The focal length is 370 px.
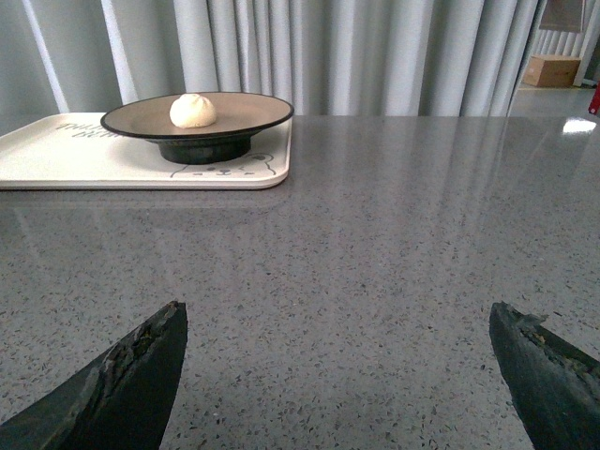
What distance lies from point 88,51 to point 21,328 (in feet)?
1.91

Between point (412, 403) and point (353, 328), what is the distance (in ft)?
0.17

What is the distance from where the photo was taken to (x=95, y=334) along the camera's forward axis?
21.7 centimetres

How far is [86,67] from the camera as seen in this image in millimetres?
638

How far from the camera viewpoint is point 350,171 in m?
0.43

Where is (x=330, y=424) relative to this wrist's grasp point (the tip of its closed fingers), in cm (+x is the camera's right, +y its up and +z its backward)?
(0.6, -6.6, -6.8)

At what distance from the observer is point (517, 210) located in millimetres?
349

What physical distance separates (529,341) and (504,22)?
0.66m

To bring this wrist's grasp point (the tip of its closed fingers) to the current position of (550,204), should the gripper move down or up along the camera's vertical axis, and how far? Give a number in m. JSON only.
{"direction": "up", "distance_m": 0.046}

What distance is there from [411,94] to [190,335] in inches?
22.86

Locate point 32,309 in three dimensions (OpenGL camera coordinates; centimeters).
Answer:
(-17.0, -5.1, -23.5)

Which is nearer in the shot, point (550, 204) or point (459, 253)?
point (459, 253)

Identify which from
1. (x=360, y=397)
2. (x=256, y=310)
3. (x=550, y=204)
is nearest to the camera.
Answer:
(x=360, y=397)

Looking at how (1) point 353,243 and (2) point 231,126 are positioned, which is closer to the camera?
(1) point 353,243

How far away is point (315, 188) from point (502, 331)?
306 mm

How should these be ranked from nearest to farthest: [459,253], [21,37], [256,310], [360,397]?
[360,397] < [256,310] < [459,253] < [21,37]

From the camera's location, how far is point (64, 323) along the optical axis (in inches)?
8.83

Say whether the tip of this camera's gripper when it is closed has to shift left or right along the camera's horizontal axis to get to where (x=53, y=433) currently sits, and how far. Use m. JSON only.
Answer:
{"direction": "left", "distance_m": 0.047}

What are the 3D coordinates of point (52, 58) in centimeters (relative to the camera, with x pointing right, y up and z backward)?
(-40.3, 27.7, -59.9)

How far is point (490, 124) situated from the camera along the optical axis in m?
0.62

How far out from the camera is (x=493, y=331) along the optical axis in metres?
0.10

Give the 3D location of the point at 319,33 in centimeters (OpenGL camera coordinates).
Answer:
(3.1, 32.3, -61.0)

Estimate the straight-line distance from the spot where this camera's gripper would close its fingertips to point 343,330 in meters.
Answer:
0.12

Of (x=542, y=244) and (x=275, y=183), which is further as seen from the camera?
(x=275, y=183)

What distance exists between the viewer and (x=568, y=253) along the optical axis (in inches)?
11.30

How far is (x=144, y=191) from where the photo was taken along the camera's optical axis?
1.251ft

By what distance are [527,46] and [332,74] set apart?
0.32 metres
